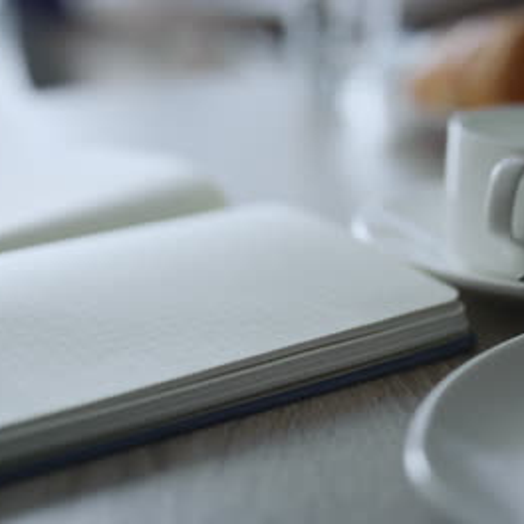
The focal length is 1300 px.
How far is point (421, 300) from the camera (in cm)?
42.5
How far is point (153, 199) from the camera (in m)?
0.53
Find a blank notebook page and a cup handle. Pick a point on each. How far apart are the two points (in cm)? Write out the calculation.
Blank notebook page: pixel (74, 326), depth: about 41.5 cm
Cup handle: pixel (505, 197), depth: about 44.3 cm
Difference in the image plane: about 15.1 cm
Depth difference = 44.3 - 41.5 = 2.8 cm
Straight-line distance = sqrt(difference in the image plane^2 + depth difference^2) = sqrt(15.1^2 + 2.8^2) = 15.4 cm
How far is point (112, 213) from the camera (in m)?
0.52
